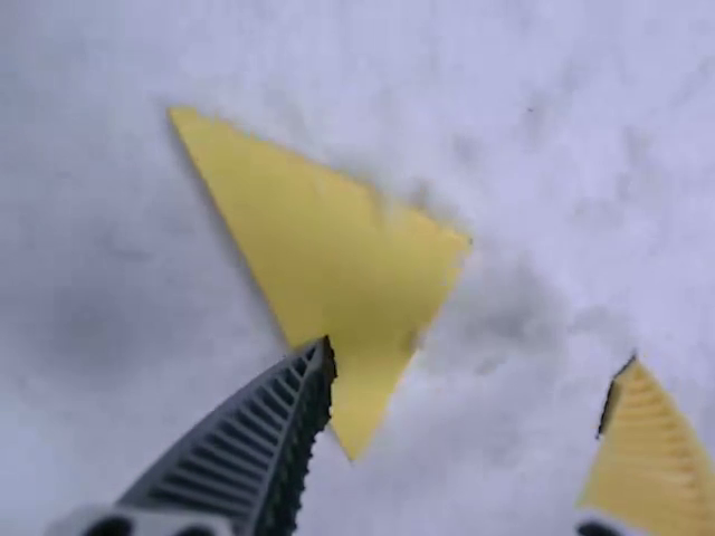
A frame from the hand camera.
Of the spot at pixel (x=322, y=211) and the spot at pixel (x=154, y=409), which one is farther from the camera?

spot at pixel (x=154, y=409)

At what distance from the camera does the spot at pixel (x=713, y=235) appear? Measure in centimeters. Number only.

12

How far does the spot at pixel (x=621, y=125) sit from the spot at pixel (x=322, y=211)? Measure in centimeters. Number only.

7

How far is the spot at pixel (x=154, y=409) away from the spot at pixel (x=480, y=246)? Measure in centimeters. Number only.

10

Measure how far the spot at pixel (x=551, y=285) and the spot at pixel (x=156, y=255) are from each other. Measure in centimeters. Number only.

10

